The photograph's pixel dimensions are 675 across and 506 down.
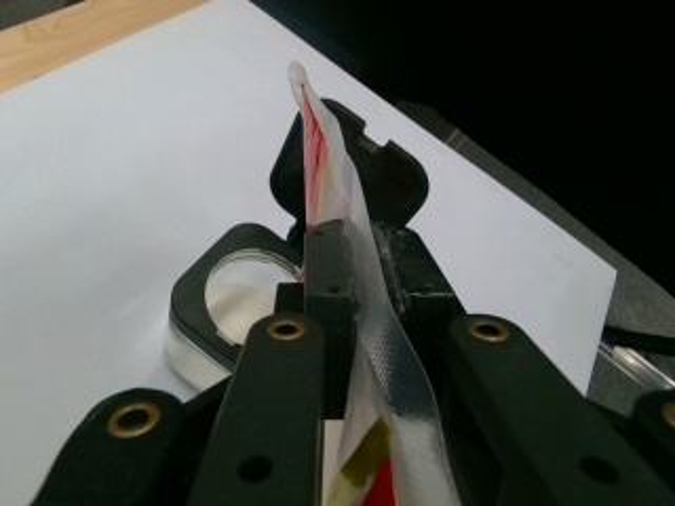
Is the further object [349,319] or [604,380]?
[604,380]

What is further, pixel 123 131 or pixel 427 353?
pixel 123 131

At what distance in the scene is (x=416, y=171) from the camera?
208 mm

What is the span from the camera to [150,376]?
27.0cm

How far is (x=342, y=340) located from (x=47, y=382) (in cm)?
23.8

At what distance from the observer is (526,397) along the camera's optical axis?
0.209 ft

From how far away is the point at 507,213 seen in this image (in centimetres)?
45.8

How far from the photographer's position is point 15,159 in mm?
307

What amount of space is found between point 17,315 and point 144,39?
0.275 m

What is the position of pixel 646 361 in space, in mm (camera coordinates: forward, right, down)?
(1362, 890, 314)

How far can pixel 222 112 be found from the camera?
394 mm

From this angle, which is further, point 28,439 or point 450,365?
point 28,439

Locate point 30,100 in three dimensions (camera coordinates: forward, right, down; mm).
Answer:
(333, -233, -116)

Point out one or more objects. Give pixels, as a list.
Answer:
- clear container [235,306]

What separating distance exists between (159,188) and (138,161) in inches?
1.15

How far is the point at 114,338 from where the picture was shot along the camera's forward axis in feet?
0.895

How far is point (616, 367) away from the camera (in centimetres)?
138.6

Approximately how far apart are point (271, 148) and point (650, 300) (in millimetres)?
1576
